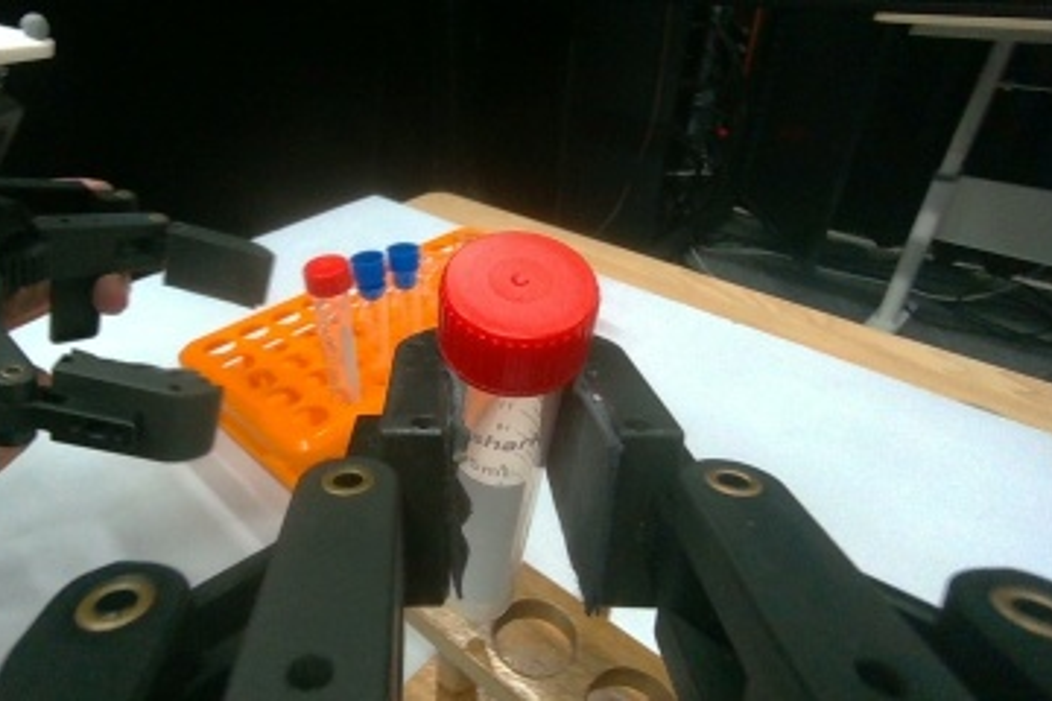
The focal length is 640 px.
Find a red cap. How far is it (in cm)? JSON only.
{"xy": [521, 293], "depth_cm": 6.7}
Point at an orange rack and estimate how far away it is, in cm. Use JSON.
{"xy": [287, 419], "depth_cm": 30.5}
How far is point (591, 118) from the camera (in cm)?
150.9
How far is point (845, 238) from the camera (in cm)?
190.9
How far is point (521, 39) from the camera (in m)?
1.490
